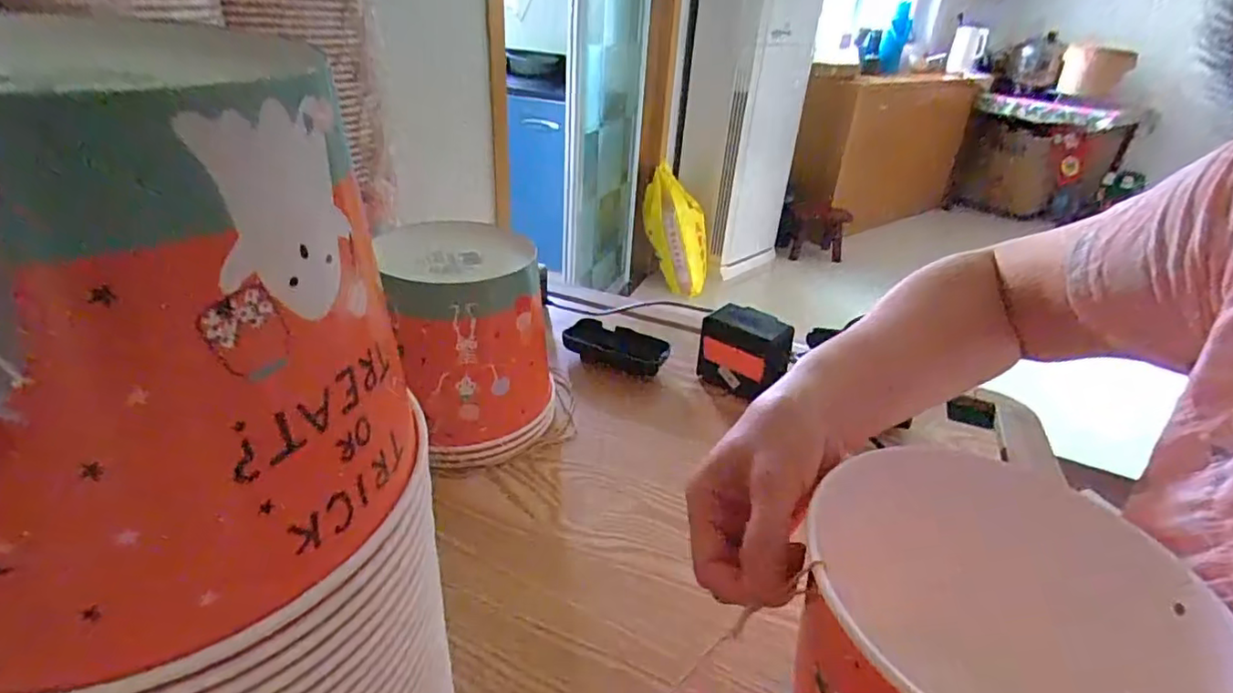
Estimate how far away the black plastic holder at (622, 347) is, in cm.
62.9
